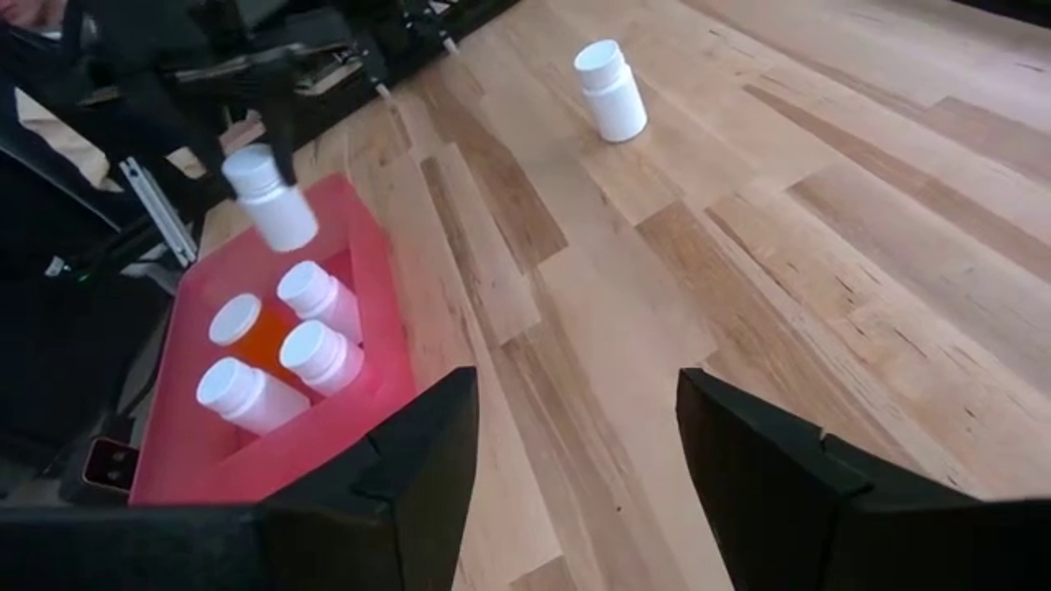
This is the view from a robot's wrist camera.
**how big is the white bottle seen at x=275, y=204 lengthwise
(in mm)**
76 millimetres end to end.

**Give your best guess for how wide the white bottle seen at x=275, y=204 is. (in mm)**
About 37 millimetres across.

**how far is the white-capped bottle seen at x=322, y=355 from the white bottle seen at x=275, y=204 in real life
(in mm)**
116 millimetres

